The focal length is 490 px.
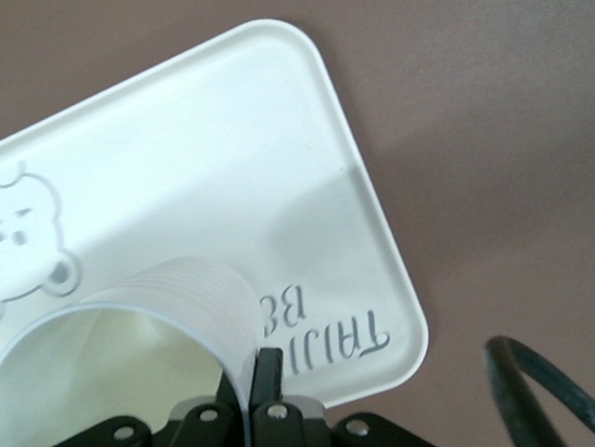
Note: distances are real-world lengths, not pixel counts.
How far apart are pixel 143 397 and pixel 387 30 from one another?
218mm

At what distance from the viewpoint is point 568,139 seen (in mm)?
261

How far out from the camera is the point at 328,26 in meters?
0.267

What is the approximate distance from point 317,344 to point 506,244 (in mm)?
124

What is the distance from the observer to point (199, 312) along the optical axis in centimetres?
14.1

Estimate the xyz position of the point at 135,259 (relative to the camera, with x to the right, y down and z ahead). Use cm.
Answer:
(-10.2, 2.3, 30.4)

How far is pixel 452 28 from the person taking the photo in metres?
0.259

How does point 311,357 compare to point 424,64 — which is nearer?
point 424,64

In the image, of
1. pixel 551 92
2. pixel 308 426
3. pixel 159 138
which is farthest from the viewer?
pixel 159 138

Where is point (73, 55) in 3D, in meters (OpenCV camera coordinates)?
(-0.137, -0.103, 0.287)

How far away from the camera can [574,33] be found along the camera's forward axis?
25.2cm

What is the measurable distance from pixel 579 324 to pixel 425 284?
0.087m

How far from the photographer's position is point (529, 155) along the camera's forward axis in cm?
26.5

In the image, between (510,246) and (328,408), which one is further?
(328,408)

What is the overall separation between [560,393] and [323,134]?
0.168 meters

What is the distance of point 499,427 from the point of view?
29.2 cm

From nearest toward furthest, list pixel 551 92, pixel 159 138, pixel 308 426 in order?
pixel 308 426
pixel 551 92
pixel 159 138

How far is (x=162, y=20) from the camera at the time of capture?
10.91 inches

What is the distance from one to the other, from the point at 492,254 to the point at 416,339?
0.065 metres

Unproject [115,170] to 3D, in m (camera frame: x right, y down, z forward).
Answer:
(-0.112, -0.033, 0.295)

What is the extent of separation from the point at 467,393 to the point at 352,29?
0.220 metres

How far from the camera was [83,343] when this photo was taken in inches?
6.80

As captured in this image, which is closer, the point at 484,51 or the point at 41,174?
the point at 484,51
